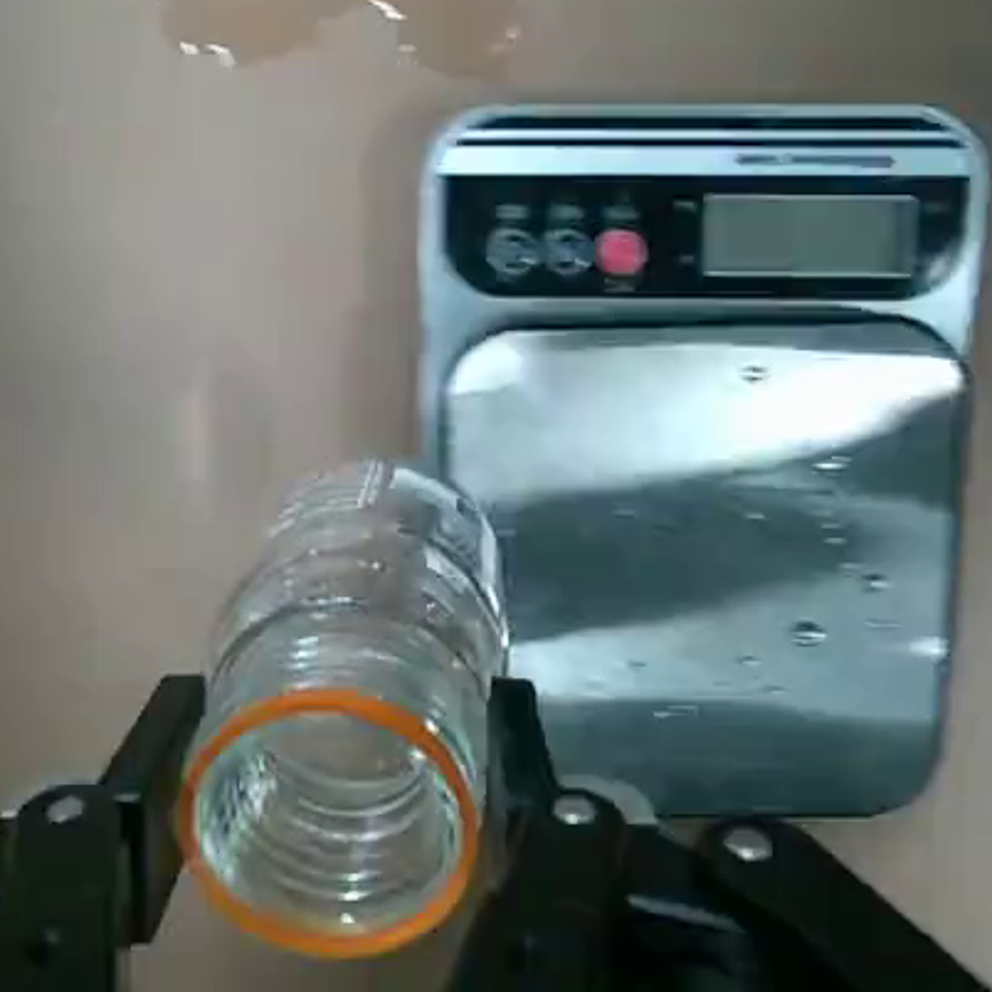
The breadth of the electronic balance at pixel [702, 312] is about 5.7 in.
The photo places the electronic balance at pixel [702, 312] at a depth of 10.2 in.
